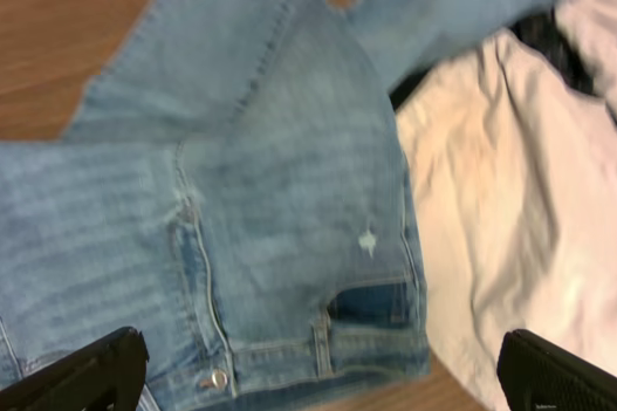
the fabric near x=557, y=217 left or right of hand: right
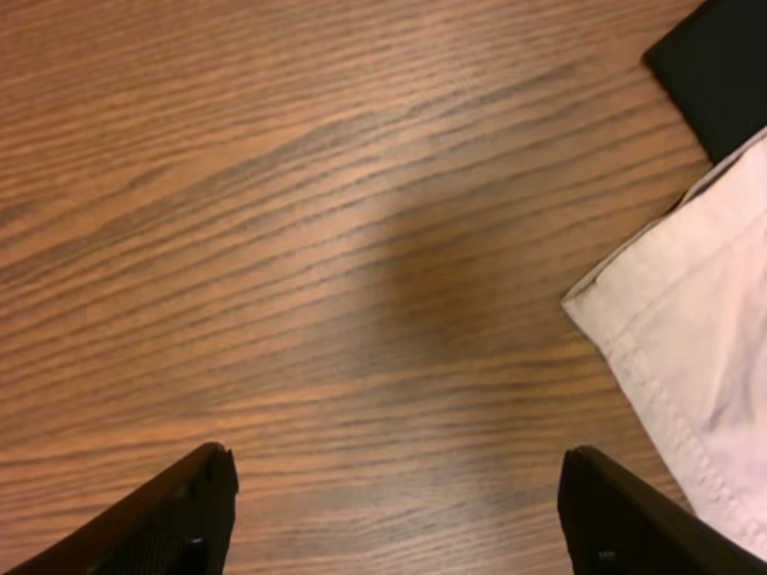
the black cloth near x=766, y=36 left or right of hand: right
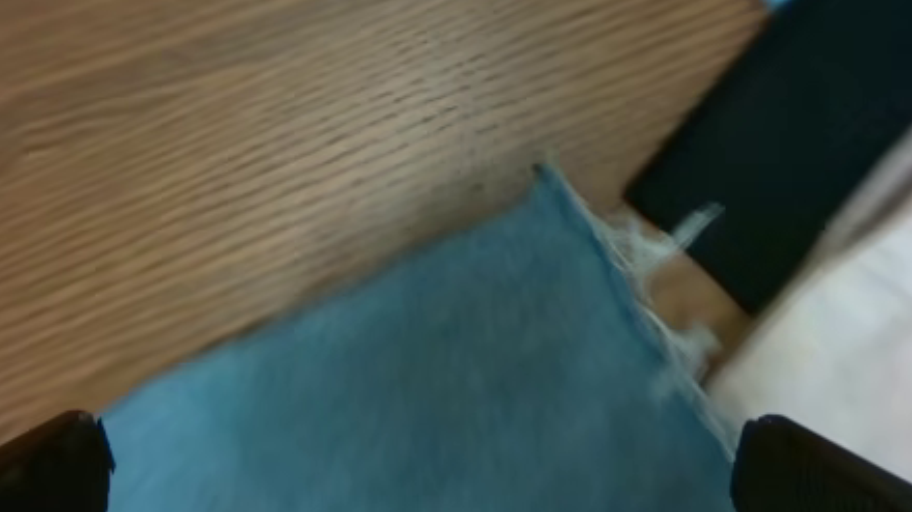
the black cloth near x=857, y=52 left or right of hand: right
